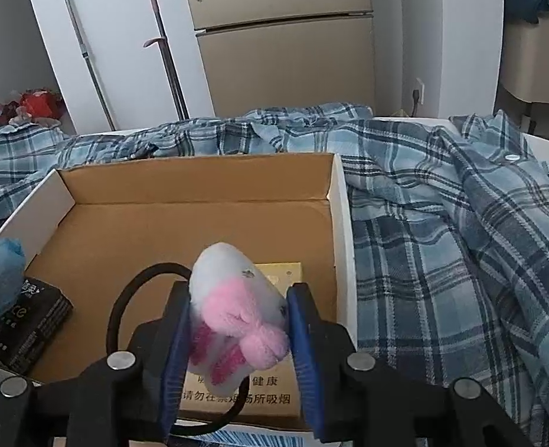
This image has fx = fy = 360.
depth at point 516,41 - 37.8 inches.
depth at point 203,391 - 5.7 inches.
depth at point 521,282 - 5.9 inches.
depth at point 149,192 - 11.1 inches.
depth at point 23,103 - 90.5 inches.
